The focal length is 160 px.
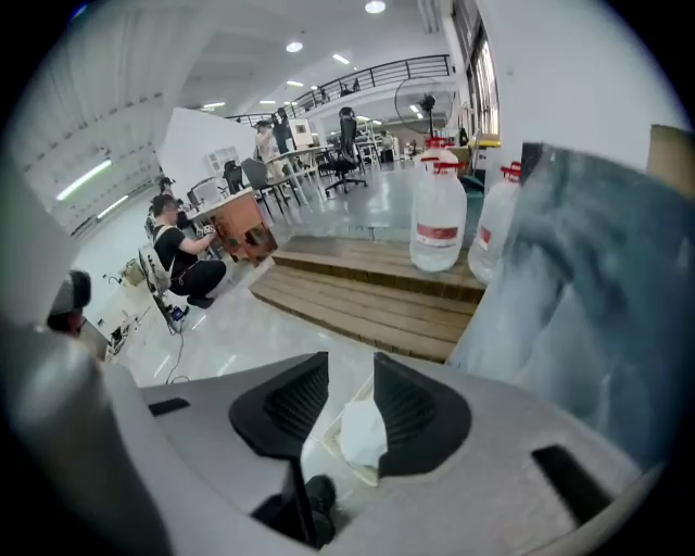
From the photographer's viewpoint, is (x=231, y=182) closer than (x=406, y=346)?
No

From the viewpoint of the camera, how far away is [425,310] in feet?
2.58

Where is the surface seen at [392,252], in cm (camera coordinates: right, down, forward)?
(29.9, -13.6, 105.6)

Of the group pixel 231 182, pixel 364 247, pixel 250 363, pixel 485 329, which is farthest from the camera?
pixel 231 182

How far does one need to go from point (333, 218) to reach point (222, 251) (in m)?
2.22

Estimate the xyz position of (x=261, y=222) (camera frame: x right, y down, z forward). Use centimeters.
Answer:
(-99.4, -58.7, 171.0)

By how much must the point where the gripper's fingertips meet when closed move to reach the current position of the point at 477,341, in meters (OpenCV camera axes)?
(0.290, 0.097, 0.179)

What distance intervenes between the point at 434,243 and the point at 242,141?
266.41 inches

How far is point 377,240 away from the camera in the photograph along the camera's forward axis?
3.969 ft

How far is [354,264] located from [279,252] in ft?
2.57

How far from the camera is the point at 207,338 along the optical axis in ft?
3.45

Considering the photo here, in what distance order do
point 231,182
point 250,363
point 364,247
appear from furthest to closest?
point 231,182, point 364,247, point 250,363

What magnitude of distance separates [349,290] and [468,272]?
703mm

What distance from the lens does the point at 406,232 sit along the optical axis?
108.0 centimetres

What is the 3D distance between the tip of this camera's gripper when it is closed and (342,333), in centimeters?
80.6

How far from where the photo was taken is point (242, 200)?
1.45 m

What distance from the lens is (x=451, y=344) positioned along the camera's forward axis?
616 millimetres

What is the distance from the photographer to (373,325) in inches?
31.18

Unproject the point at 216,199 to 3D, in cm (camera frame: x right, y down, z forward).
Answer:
(-259.8, -146.5, 256.5)

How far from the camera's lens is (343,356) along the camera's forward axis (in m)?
0.79

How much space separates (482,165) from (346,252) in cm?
178.2

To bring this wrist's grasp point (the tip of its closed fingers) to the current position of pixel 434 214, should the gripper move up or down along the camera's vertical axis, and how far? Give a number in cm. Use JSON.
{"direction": "up", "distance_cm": 31.8}

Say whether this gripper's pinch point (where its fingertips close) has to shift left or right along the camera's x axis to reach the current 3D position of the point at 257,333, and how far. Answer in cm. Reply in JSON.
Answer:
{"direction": "left", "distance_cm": 61.3}

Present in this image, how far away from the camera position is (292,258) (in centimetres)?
128.2

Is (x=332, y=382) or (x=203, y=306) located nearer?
(x=332, y=382)

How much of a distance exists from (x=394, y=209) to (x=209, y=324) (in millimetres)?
1999

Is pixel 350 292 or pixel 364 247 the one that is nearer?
pixel 350 292
